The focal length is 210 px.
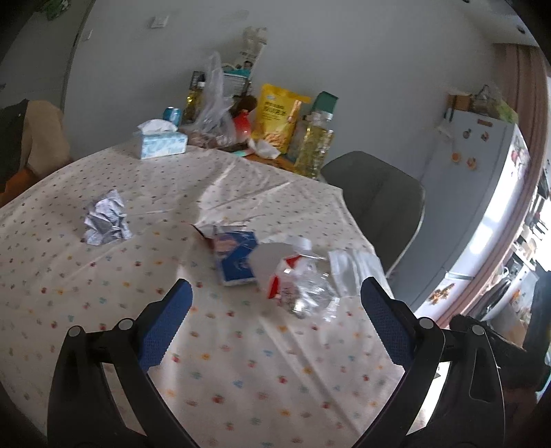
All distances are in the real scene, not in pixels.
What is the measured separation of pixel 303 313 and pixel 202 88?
0.829m

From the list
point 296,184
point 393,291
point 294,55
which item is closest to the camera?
point 296,184

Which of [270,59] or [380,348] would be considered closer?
[380,348]

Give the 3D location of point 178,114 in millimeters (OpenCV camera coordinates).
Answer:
(-334, -366, 611)

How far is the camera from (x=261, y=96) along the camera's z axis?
2.428ft

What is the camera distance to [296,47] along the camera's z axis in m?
0.793

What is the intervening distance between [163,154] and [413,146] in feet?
4.114

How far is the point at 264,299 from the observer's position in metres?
0.216

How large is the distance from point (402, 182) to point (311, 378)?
809mm

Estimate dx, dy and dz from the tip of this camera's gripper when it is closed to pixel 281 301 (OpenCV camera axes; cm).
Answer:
(0.6, 4.4, 6.8)

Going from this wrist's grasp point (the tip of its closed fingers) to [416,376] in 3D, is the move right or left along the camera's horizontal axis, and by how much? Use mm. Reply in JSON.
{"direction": "right", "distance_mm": 42}

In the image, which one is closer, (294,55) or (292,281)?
(292,281)

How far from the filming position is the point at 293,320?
0.202 m

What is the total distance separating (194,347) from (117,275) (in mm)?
110

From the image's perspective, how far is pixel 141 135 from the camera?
0.406 meters

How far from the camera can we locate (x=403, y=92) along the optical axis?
0.864 m

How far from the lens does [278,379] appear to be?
0.141m

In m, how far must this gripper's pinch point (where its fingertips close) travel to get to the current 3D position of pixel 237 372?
0.093

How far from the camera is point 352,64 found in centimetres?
82.4

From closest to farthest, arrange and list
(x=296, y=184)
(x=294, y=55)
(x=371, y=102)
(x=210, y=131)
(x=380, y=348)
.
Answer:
1. (x=380, y=348)
2. (x=296, y=184)
3. (x=210, y=131)
4. (x=294, y=55)
5. (x=371, y=102)

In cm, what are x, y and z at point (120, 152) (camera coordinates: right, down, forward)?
(-40.4, -17.9, 42.4)

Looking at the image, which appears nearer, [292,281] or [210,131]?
[292,281]

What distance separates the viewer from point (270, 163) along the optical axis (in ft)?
2.351

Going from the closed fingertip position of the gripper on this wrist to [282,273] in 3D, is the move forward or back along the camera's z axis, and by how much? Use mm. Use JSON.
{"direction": "forward", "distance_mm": 86}

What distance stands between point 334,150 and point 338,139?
67 millimetres

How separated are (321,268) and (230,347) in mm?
176

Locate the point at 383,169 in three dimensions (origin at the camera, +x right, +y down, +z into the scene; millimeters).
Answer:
(462, -219, 801)
